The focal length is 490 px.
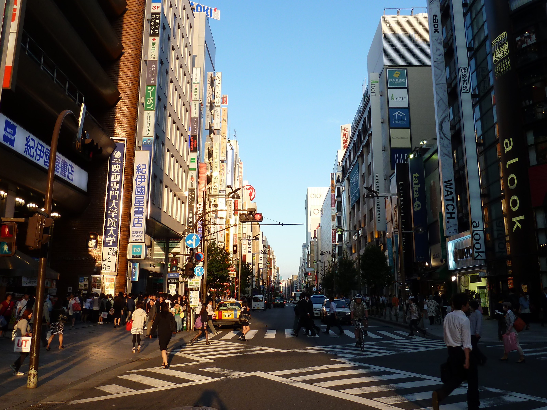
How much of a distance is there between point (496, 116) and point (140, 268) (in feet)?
98.1

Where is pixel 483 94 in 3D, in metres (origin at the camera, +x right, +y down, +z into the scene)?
(15.99, -8.39, 36.95)

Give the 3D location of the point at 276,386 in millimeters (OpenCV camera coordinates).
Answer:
(72, 3816, 10561)

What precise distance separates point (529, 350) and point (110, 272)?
2393 cm

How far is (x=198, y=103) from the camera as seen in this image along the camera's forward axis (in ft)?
195

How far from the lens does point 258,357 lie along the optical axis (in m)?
15.9

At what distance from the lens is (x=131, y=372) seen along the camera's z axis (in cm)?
1352

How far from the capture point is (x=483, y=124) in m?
37.5

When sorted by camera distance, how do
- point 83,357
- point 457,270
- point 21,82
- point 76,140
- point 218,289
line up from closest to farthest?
point 76,140 → point 83,357 → point 21,82 → point 457,270 → point 218,289

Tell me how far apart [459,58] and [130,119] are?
25.7m

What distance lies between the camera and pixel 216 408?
8621 mm

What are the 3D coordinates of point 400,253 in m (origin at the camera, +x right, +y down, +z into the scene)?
(8.22, 3.17, 32.03)

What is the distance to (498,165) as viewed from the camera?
35.4m

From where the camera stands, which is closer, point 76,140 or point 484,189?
point 76,140

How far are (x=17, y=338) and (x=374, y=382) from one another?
8320 millimetres

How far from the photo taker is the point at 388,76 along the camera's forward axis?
73698mm

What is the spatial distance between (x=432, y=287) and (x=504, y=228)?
789 inches

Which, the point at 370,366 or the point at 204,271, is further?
the point at 204,271

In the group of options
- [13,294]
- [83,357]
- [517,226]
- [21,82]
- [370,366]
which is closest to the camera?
[370,366]

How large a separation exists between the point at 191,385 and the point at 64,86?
24.4 metres

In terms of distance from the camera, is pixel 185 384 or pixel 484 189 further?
pixel 484 189

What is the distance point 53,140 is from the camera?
1158cm

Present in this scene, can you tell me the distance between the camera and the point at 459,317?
7.92 metres
